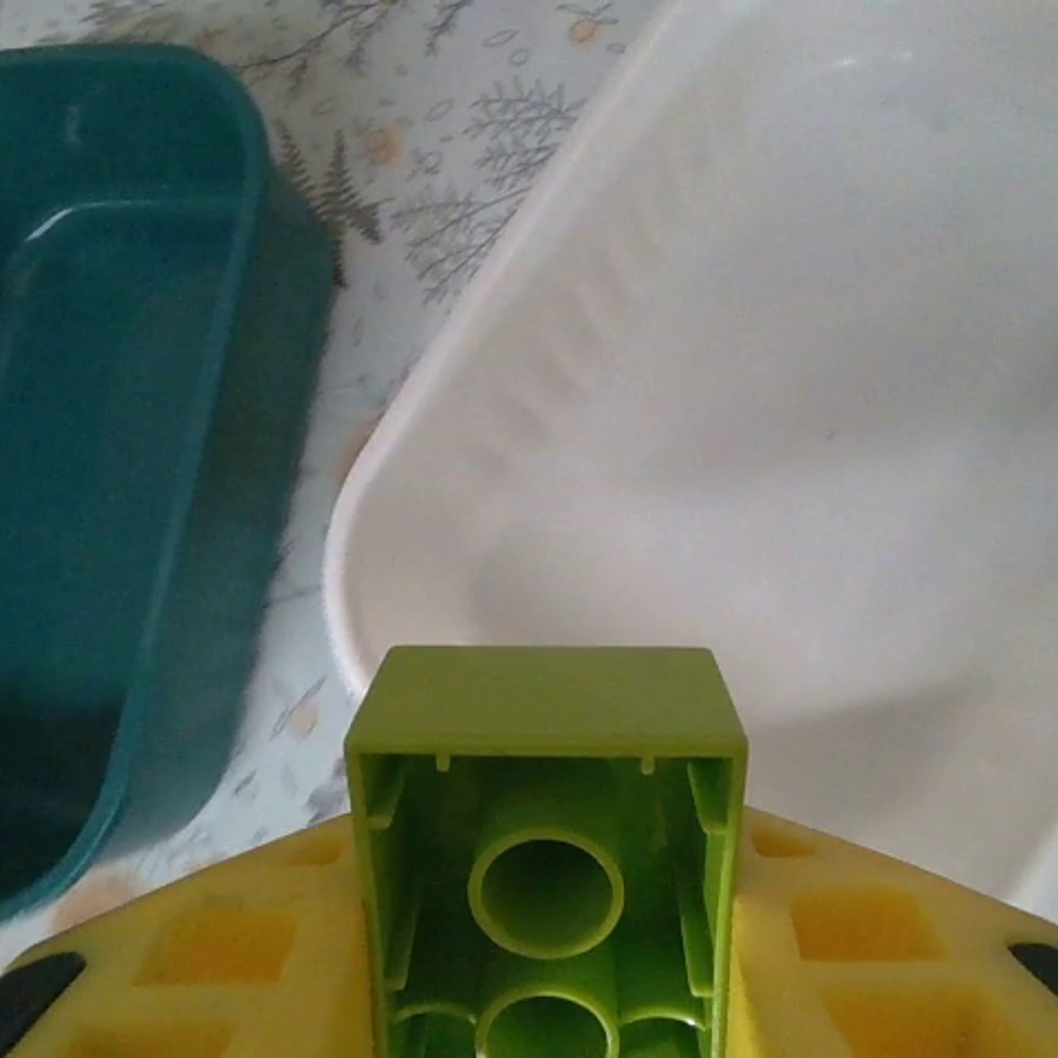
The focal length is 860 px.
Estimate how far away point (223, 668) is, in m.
0.245
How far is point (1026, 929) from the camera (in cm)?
6.5
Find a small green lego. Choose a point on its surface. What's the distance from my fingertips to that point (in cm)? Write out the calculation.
Where the fingertips would meet: pixel (544, 856), depth ≈ 9.3 cm
Small green lego: pixel (549, 792), depth ≈ 7.7 cm
Forward = object depth - fingertip depth = 7.7 - 9.3 = -1.6 cm
Right of the fingertips ≈ 0.0 cm
Down from the fingertips ≈ -1.2 cm
Straight-line distance = √(forward² + right² + down²) = √((-1.6)² + 0.0² + (-1.2)²) = 2.0 cm
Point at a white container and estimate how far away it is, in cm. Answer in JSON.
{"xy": [827, 384], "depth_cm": 23.9}
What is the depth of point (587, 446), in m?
0.252
